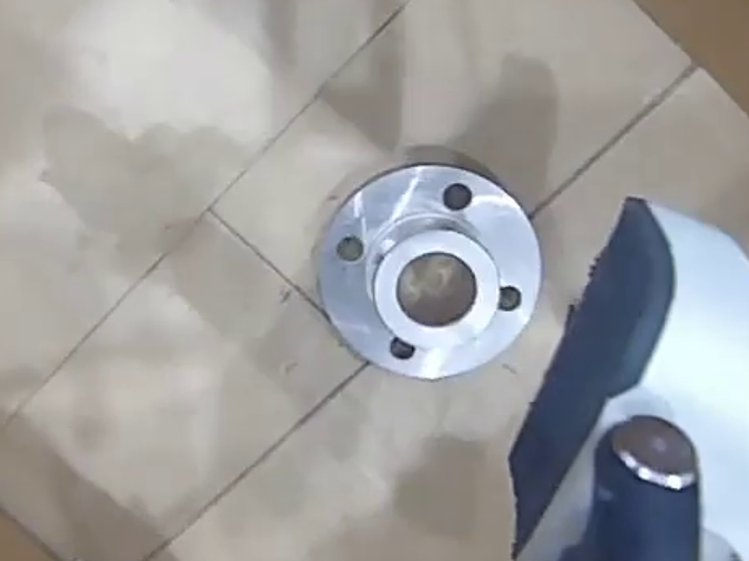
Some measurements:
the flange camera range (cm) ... 20.7
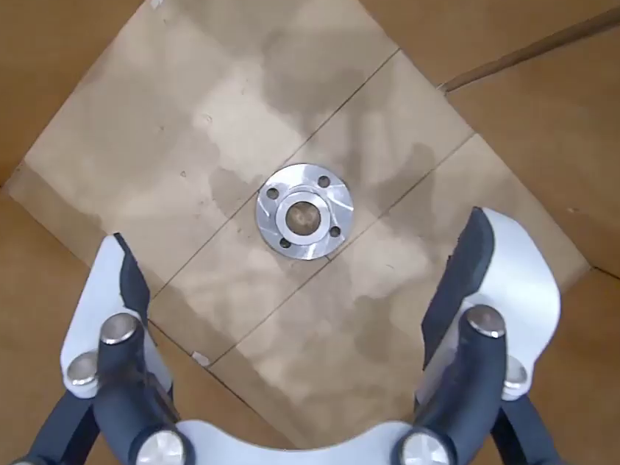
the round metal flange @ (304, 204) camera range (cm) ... 21.0
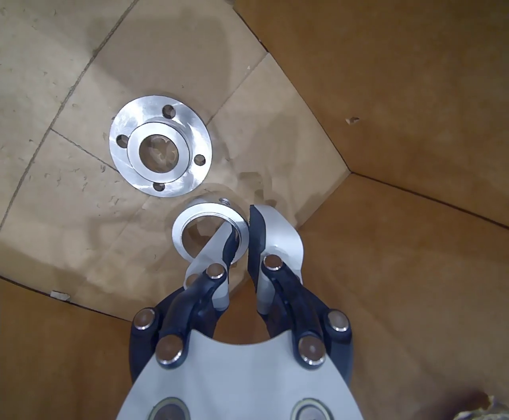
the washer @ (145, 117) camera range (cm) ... 10.7
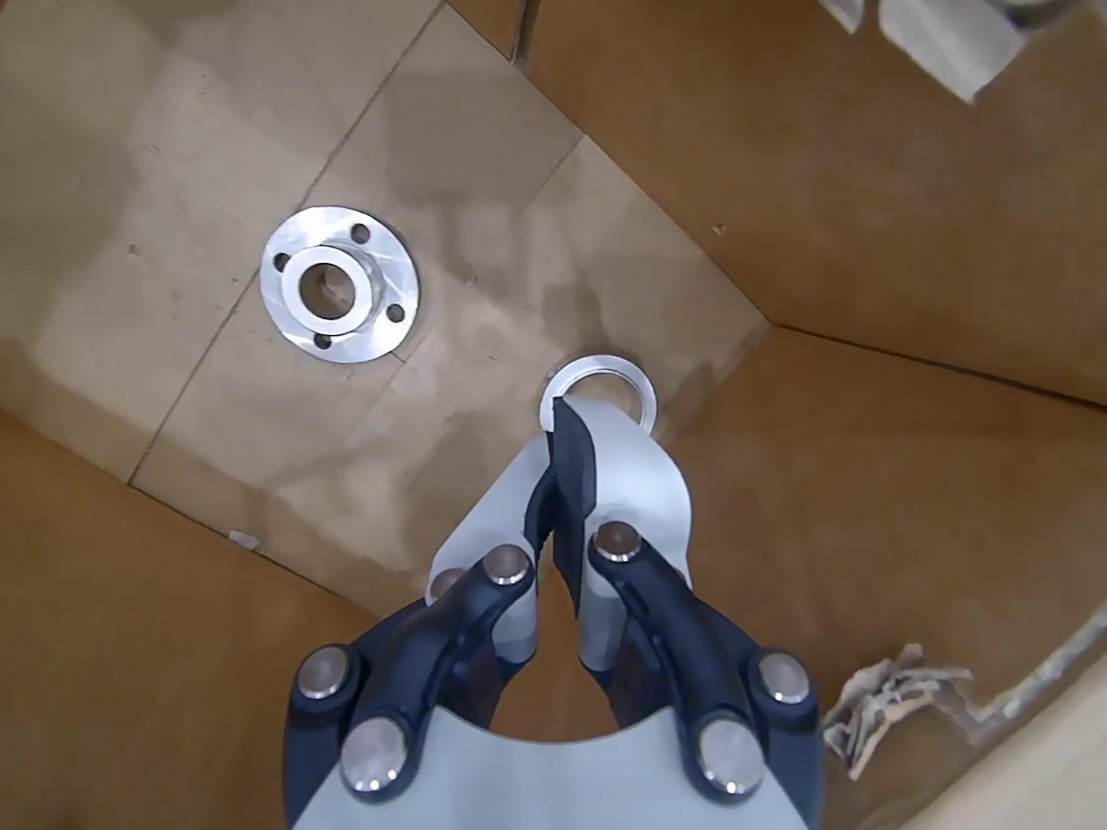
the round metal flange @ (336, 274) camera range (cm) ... 17.9
